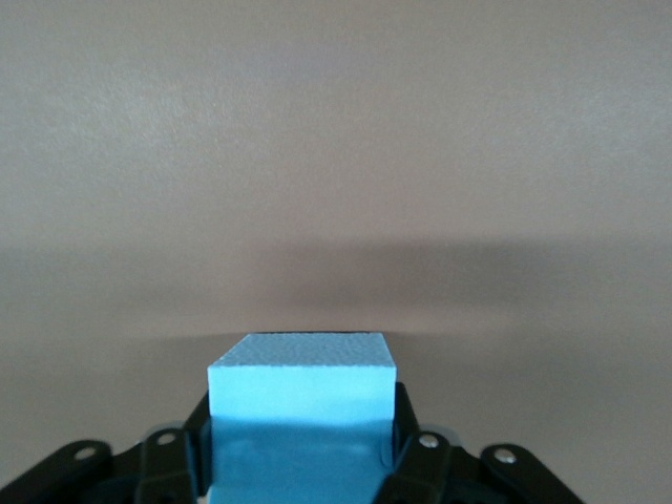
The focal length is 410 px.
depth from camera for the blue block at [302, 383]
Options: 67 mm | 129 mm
129 mm
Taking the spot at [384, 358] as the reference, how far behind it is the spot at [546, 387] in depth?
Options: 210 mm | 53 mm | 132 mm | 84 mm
53 mm
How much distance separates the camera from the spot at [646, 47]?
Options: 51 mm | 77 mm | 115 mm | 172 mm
172 mm
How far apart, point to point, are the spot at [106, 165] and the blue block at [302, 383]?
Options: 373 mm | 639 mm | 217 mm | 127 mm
127 mm
